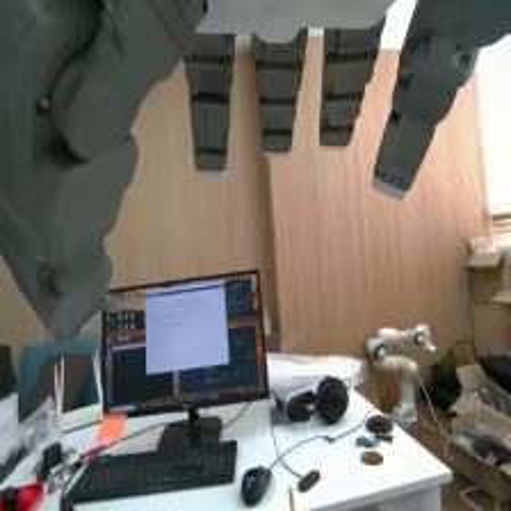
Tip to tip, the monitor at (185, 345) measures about 52.3cm.
